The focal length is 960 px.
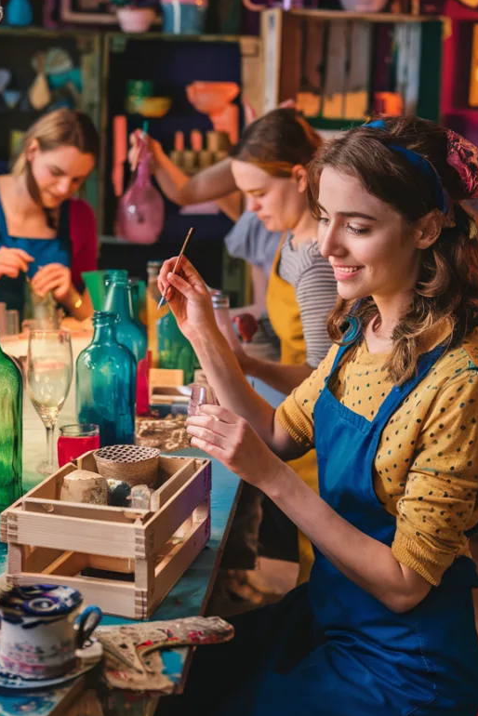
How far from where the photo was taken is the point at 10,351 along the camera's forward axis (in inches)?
93.0

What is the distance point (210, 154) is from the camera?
508cm

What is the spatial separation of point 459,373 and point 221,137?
3.91 metres

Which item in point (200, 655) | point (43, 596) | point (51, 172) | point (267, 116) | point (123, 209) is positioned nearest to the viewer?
point (43, 596)

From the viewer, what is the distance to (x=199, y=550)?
1.45 meters

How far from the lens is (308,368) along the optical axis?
2350 millimetres

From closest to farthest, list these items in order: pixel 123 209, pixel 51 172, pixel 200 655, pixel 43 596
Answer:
1. pixel 43 596
2. pixel 200 655
3. pixel 51 172
4. pixel 123 209

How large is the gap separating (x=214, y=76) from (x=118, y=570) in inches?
168

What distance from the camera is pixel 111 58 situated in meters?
5.11

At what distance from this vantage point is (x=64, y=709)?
3.40ft

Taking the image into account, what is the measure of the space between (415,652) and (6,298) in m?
2.48

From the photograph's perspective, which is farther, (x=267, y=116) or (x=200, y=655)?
(x=267, y=116)

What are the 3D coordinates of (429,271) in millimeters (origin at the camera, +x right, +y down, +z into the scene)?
(299, -137, 1522)

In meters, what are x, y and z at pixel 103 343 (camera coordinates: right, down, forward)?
(-0.25, -0.03, 1.77)

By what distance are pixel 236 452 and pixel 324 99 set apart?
399 centimetres

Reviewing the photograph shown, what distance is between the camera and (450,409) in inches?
53.7

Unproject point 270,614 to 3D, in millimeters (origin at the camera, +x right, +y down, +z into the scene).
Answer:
(55, 457, 1727)

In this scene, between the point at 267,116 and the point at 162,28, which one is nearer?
the point at 267,116

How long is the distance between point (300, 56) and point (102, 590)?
410 cm

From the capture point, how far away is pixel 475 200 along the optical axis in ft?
5.38

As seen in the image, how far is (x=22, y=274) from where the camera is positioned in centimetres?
358

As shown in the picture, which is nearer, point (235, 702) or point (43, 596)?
point (43, 596)

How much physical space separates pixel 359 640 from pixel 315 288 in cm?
108
